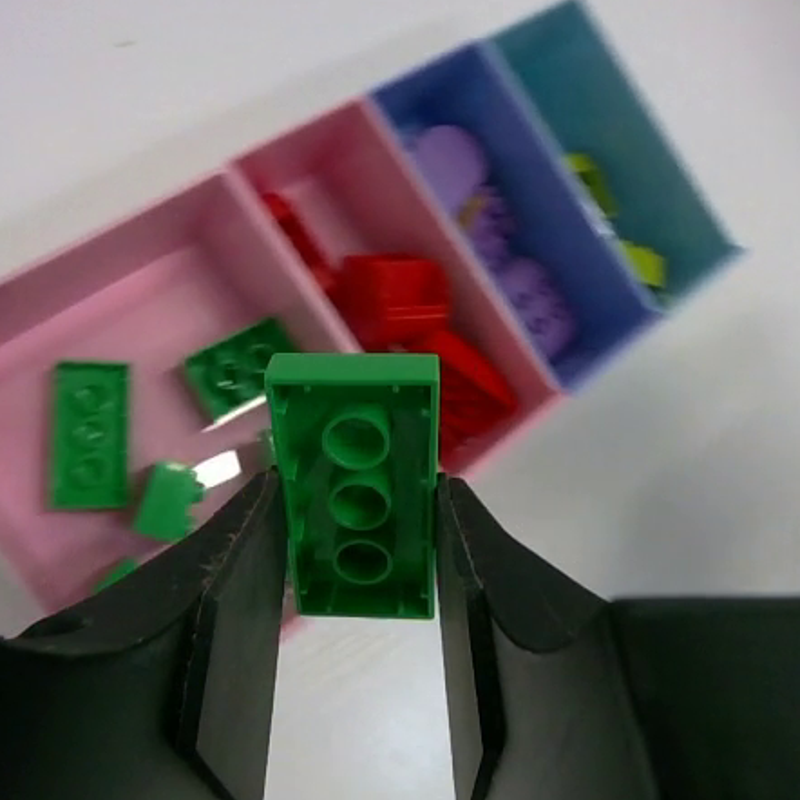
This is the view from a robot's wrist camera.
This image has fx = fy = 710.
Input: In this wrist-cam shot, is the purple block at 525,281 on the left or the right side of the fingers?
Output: right
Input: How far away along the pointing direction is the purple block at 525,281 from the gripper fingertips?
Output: 21.8 cm
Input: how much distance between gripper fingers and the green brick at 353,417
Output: 2.4 cm
